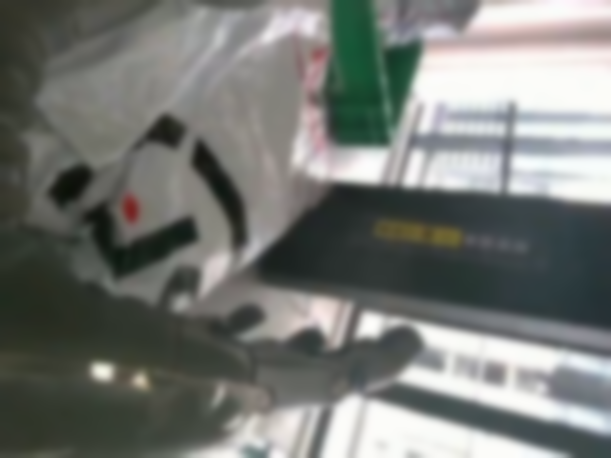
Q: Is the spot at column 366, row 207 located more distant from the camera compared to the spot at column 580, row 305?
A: yes
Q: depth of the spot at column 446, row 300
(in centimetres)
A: 39 cm
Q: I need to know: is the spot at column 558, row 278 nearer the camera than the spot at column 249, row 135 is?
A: no
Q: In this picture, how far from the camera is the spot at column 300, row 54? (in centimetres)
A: 34 cm
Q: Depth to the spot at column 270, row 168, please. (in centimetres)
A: 34 cm
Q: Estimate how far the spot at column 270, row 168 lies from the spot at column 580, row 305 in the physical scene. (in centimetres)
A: 29 cm
